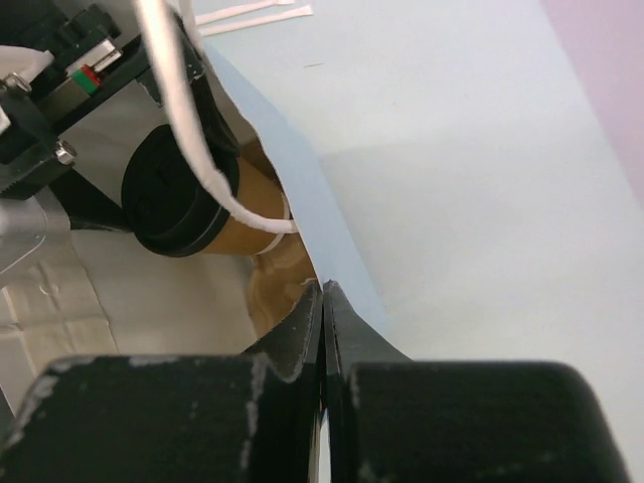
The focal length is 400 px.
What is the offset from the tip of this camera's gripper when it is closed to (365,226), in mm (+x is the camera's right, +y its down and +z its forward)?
(46, -32, 316)

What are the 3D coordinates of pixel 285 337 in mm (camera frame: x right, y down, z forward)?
(-10, 23, 93)

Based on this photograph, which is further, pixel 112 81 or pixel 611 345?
pixel 611 345

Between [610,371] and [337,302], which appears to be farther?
[610,371]

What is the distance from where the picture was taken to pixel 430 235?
0.475m

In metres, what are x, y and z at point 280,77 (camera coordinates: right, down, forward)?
(-0.059, -0.204, 0.503)

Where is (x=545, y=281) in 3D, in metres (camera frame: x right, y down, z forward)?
(0.266, 0.050, 0.482)

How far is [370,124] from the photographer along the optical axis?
1.656 ft

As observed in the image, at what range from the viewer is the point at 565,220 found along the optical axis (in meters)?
0.510

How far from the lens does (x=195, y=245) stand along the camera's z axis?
245mm

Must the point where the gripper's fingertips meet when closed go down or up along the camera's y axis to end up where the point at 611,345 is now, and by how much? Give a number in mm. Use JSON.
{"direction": "down", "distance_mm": 109}

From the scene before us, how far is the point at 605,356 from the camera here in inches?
18.37

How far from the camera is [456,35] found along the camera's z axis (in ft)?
1.854

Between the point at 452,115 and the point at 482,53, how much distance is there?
118 millimetres

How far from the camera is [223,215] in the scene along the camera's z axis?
25.0cm

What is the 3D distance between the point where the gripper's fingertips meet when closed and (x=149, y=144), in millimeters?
163

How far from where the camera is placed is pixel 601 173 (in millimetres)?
539

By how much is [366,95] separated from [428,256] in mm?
222

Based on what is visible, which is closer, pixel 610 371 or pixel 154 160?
pixel 154 160

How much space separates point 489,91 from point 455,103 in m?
0.058

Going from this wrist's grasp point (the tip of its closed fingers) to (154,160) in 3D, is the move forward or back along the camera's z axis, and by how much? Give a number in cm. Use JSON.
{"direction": "forward", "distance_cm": 9.3}

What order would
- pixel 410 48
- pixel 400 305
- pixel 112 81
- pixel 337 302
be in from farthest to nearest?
pixel 410 48
pixel 400 305
pixel 112 81
pixel 337 302

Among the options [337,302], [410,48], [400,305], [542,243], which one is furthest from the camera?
[410,48]

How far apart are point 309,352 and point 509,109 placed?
1.848 ft

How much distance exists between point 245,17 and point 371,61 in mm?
176

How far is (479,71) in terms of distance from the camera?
554 millimetres

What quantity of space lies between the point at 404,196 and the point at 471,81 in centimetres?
20.7
